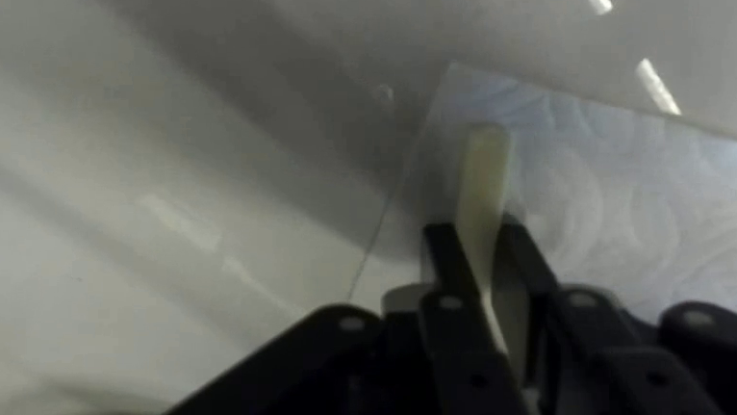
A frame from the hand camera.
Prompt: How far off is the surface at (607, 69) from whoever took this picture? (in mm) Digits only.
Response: 136

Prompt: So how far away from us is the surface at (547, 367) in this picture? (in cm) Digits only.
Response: 13.3

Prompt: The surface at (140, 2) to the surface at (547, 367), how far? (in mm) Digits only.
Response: 102

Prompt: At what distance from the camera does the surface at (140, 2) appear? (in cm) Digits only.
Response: 13.1

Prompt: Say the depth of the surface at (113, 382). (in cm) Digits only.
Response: 23.9

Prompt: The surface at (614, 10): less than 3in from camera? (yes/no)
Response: no

